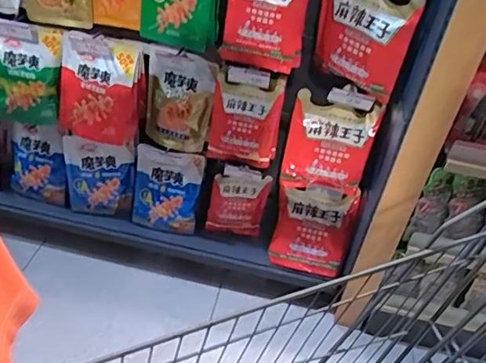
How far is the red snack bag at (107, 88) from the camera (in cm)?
134.5
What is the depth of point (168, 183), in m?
1.437
